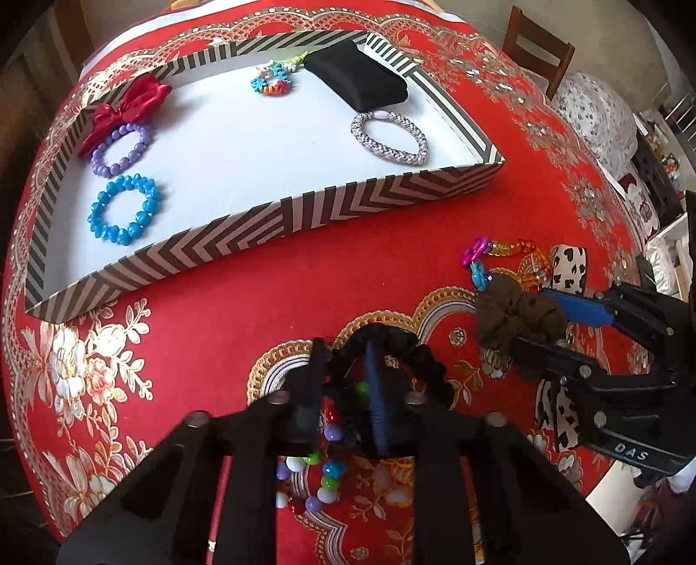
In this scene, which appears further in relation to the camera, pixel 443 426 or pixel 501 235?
pixel 501 235

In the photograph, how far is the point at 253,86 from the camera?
17.5cm

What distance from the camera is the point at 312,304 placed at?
136 millimetres

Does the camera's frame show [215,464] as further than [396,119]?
No

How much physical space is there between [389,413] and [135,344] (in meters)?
0.138

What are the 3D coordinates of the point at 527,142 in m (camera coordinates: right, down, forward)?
(0.208, -0.163, 0.222)

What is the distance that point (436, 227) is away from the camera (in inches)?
6.33

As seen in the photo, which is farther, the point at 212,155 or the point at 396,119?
the point at 396,119

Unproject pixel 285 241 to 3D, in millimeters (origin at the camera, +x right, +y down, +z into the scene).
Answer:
(-33, -24, 144)

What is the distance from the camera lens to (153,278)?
4.63 inches

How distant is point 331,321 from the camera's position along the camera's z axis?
135 millimetres

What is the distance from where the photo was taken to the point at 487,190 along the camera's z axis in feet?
0.591

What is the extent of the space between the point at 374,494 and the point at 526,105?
48.4cm

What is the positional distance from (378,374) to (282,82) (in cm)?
23.0

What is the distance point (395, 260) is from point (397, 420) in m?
0.095

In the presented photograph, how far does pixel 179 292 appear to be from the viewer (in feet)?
0.419

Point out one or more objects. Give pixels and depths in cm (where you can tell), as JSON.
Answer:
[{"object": "black scrunchie", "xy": [418, 361], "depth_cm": 12.8}, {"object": "blue bracelet", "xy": [124, 210]}, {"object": "desk", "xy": [270, 304], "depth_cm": 13.3}]

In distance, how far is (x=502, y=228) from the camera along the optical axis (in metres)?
0.170
